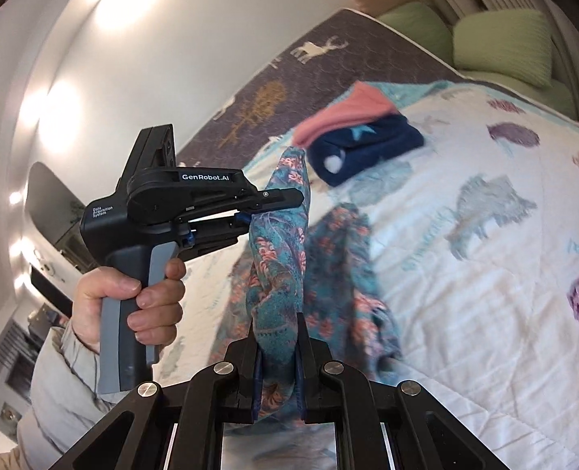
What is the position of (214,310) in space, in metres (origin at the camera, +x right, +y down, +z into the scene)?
(-0.135, 0.134, 0.422)

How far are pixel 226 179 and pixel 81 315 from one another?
154 mm

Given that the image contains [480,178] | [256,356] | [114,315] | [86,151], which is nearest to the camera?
[256,356]

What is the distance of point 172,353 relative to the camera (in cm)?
42.4

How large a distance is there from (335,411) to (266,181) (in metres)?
0.86

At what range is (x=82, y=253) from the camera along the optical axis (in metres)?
2.97

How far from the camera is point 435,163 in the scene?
0.30 metres

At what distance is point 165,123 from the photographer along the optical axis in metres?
1.33

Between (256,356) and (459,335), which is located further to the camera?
(459,335)

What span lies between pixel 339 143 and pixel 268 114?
2.611ft

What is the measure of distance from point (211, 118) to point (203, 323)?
1.22 meters

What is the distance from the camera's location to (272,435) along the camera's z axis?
0.519 ft

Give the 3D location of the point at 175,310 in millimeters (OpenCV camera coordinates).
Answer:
(-80, 52, 156)

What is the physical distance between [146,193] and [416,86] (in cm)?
90.3

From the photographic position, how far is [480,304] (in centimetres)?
13.6

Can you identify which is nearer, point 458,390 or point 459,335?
point 458,390

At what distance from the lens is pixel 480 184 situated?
22.3 cm

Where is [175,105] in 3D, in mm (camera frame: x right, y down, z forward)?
(-677, -807, 1262)

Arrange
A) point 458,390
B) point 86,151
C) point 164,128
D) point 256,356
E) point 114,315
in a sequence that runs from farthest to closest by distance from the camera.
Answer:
1. point 86,151
2. point 164,128
3. point 114,315
4. point 458,390
5. point 256,356

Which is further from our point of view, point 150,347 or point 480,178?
point 480,178

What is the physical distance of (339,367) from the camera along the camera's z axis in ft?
0.25

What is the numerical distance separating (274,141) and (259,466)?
1019mm

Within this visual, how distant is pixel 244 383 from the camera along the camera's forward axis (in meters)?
0.07
